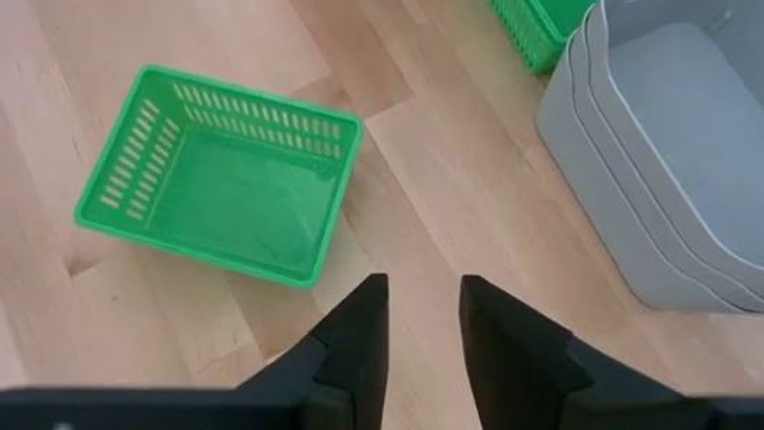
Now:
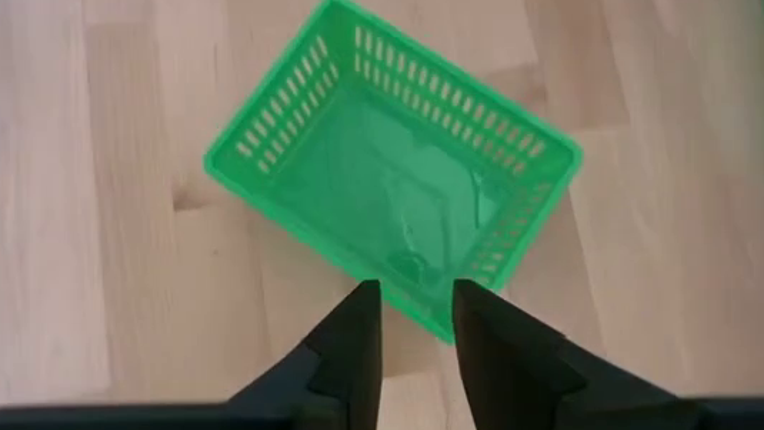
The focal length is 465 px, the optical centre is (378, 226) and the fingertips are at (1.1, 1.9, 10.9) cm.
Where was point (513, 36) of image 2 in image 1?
[307, 58]
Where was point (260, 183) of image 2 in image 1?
[137, 227]
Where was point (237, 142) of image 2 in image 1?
[100, 196]
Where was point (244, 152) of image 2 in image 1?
[110, 203]
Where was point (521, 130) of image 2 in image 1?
[320, 121]
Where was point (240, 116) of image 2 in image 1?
[95, 175]
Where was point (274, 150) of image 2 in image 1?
[140, 198]
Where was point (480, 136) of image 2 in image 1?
[300, 137]
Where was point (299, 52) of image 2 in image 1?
[131, 114]
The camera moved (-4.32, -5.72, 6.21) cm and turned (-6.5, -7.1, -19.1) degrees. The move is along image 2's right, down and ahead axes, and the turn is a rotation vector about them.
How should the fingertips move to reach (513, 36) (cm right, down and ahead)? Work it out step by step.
In image 1: (307, 58)
Lens distortion: small
Corrected for the turn = (307, 58) rotated by (6.5, 7.1, 19.1) degrees = (432, -8)
Disparity in x = 432 - 513 = -81 px
Pixels from centre = 432 - 378 = 54 px
Depth = (focal length · move right - pixels from centre · move ahead) / disparity = (465 · (-4.32) - 54 · 6.21) / (-81) = (-2008.8 - 335.34) / (-81) = -2344.14 / (-81) = 28.9 cm
Right of the camera = (x - centre x) · depth / focal length = (513 - 378) · 28.9 / 465 = 8.4 cm
Down from the camera = (y - centre y) · depth / focal length = (36 - 226) · 28.9 / 465 = -11.8 cm
From the fingertips = (right, down, depth) - fingertips = (8.4, -11.8, 28.9) - (1.1, 1.9, 10.9) = (7.3, -13.7, 18.0) cm
Between the fingers? no
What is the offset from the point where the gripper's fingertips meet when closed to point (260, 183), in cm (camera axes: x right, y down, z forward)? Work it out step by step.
In image 1: (137, 227)
Lens distortion: small
Corrected for the turn = (137, 227) rotated by (6.5, 7.1, 19.1) degrees = (223, 109)
Disparity in y = 109 - 183 = -74 px
Pixels from centre = 109 - 226 = -117 px
Depth = (focal length · move down - pixels from centre · move ahead) / disparity = (465 · (-5.72) - (-117) · 6.21) / (-74) = (-2659.8 - (-726.57)) / (-74) = -1933.23 / (-74) = 26.1 cm
Right of the camera = (x - centre x) · depth / focal length = (260 - 378) · 26.1 / 465 = -6.6 cm
Down from the camera = (y - centre y) · depth / focal length = (183 - 226) · 26.1 / 465 = -2.4 cm
From the fingertips = (right, down, depth) - fingertips = (-6.6, -2.4, 26.1) - (1.1, 1.9, 10.9) = (-7.7, -4.3, 15.2) cm
Between the fingers? no
